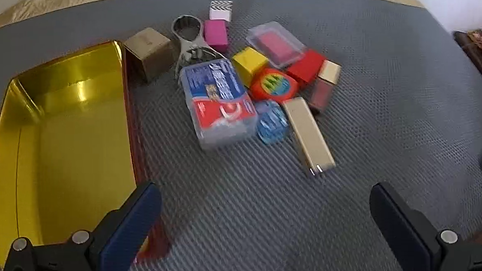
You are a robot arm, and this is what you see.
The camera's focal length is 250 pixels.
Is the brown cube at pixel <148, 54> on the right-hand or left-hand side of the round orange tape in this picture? Left
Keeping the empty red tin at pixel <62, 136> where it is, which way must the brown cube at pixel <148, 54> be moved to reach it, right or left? Left
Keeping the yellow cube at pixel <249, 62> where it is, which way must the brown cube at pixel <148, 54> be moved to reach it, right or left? Right
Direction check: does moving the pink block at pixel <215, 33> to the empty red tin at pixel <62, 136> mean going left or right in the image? Left
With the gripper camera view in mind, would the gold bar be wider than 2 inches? No
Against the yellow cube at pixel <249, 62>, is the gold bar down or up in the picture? Down
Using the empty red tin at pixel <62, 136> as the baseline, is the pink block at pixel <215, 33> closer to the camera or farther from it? Farther
